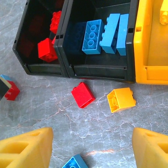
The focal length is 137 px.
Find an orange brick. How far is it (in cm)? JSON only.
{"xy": [120, 99], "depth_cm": 21.0}
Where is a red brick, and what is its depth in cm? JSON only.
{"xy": [83, 94], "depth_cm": 25.4}
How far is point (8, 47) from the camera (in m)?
0.428
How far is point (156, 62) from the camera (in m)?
0.222
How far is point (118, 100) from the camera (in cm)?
20.8
